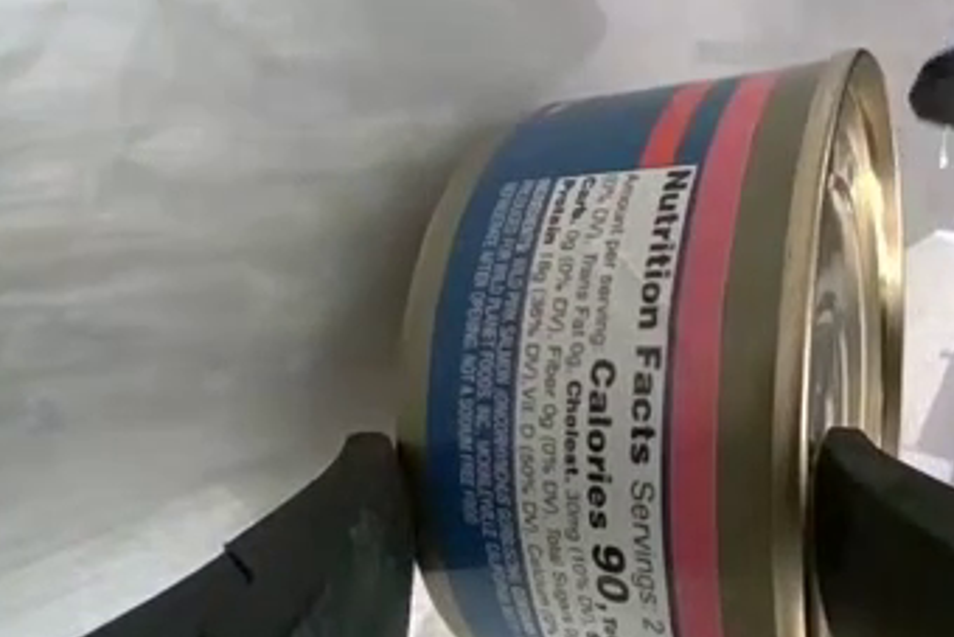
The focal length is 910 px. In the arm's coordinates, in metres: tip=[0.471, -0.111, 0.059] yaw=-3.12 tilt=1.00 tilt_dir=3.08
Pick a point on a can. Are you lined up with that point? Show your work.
Can: pixel (657, 312)
Where the gripper would land if lowered straight down: (342, 391)
Offset right in the picture ≈ -0.002 m
Offset up in the picture ≈ 0.024 m
Picture right, in the arm's axes = (cos(yaw), sin(yaw)) = (cos(-3.12), sin(-3.12)) = (-1.000, -0.022)
Picture up, in the arm's axes = (-sin(yaw), cos(yaw)) = (0.022, -1.000)
Move = offset right × picture right + offset up × picture up = -0.002 × (-1.000, -0.022) + 0.024 × (0.022, -1.000) = (0.003, -0.024) m
Goal = tip + move = (0.471, -0.111) + (0.003, -0.024) = (0.474, -0.135) m
Length of the move = √(0.003² + (-0.024)²) = 0.024 m
Lined up (within 0.02 m)? 0.024 ≥ 0.02, so no
